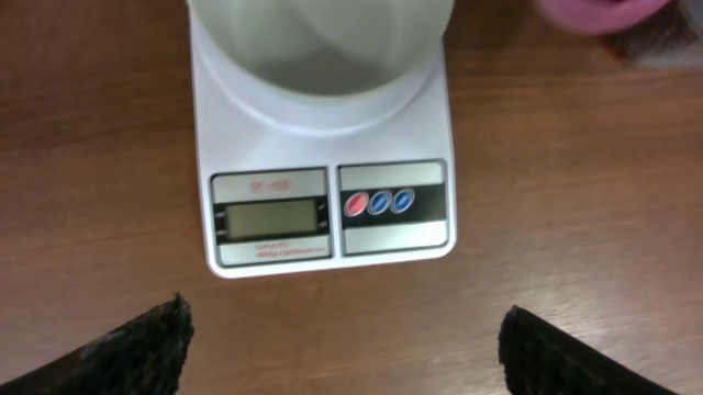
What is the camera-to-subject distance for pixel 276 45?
0.195 metres

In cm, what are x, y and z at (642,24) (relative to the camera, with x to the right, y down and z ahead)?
(19.9, -11.9, 24.2)

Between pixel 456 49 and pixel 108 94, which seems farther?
pixel 456 49

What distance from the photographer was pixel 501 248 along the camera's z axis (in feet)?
0.815

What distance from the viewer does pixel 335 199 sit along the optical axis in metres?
0.216

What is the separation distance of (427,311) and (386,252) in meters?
0.054

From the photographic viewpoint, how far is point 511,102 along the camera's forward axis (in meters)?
0.256

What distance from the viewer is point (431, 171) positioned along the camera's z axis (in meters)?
0.223

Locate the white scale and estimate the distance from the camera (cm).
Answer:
(328, 209), 21.6 cm

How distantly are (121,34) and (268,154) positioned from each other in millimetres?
126

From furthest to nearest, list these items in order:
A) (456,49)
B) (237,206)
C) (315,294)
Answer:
(456,49) → (315,294) → (237,206)

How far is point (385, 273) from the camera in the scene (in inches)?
9.31

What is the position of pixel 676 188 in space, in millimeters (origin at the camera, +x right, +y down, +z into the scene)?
(248, -8, 270)

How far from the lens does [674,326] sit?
263 mm

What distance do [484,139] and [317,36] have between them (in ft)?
0.440

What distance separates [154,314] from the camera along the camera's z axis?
8.3 cm

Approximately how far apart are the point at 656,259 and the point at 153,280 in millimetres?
353

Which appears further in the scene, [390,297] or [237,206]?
[390,297]
